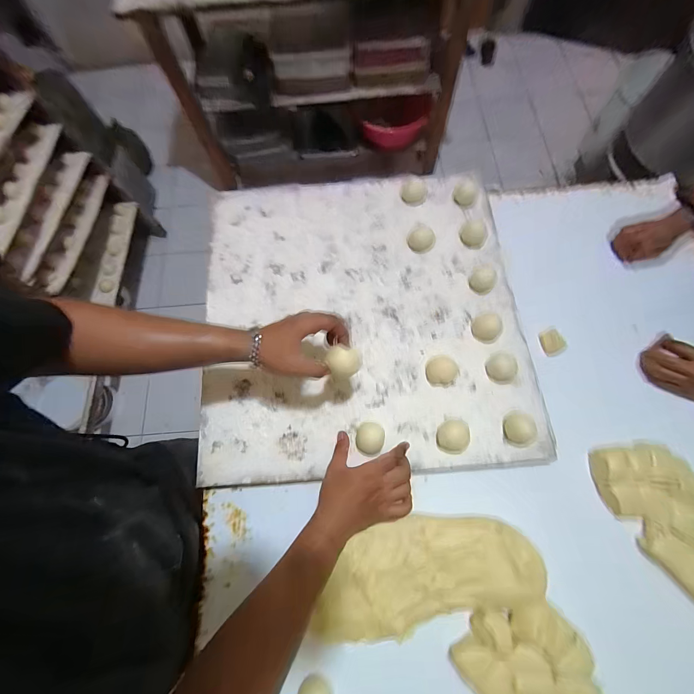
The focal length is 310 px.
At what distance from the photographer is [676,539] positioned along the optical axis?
0.46 metres

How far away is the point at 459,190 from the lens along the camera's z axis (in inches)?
25.31

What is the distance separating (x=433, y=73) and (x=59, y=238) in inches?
61.78

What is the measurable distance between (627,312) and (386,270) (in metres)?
0.51

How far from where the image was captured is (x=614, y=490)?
0.49m

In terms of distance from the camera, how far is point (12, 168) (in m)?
0.99

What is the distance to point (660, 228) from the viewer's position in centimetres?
58.8

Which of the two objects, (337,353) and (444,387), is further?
(444,387)

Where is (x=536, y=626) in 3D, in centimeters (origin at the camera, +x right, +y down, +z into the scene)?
(26.6, 39.2, 43.2)

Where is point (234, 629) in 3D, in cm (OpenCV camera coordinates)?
(-11.9, 30.1, 32.8)

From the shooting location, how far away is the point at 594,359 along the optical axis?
0.70m

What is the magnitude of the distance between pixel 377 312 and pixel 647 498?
519mm

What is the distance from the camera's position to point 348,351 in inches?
16.83

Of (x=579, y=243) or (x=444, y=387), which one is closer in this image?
(x=444, y=387)

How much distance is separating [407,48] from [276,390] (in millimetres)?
1387

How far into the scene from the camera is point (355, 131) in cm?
153.6

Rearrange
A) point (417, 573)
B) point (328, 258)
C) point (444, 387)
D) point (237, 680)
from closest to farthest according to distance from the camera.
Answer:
point (237, 680), point (417, 573), point (444, 387), point (328, 258)

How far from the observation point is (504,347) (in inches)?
21.56

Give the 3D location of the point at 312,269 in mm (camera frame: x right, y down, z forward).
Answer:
(-67, -153, 610)

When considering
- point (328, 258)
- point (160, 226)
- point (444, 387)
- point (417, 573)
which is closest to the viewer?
point (417, 573)

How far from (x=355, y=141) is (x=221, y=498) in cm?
170.3

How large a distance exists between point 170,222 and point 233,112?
2.431 ft
